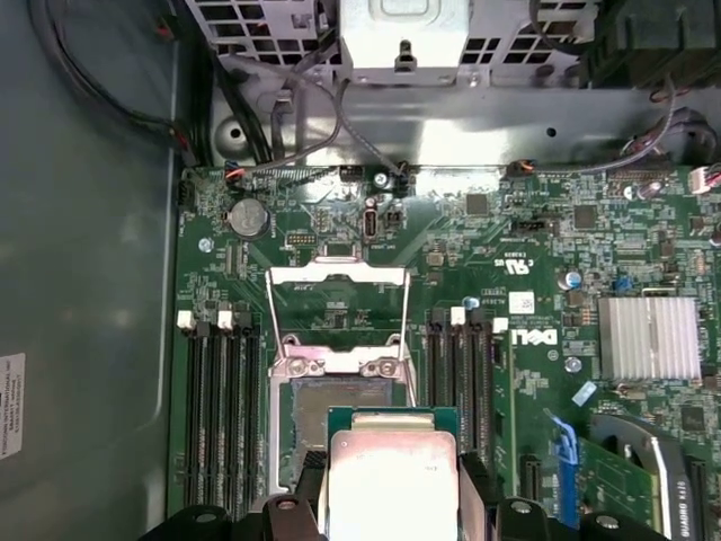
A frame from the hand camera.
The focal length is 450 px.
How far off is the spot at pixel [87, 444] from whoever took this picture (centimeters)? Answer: 17.0 cm
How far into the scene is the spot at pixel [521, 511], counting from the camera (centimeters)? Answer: 10.1 cm
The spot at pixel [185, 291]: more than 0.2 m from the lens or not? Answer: yes
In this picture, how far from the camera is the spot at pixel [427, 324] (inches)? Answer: 9.2 in
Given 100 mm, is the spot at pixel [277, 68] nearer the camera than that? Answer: no
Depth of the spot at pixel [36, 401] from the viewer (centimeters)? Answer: 14.3 cm
